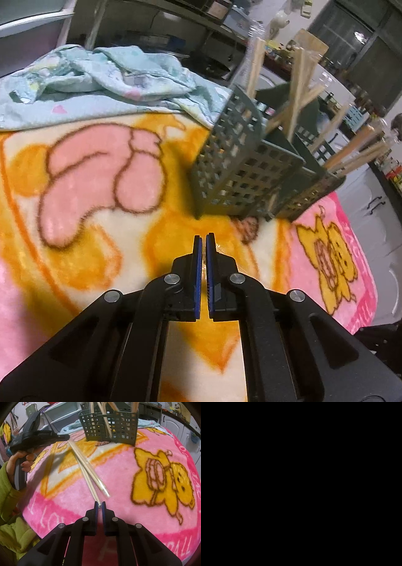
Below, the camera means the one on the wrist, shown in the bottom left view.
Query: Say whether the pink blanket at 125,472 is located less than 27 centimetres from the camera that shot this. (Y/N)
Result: Y
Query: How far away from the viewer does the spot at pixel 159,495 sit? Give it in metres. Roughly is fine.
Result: Close to 0.12 metres.
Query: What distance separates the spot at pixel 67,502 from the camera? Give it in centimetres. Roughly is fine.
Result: It's roughly 14 centimetres from the lens.
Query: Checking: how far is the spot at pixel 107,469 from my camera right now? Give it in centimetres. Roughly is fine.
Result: Depth: 17 centimetres.
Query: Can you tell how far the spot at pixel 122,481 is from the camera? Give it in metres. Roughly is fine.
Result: Approximately 0.15 metres.
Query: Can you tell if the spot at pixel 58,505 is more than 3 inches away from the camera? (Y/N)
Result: Y
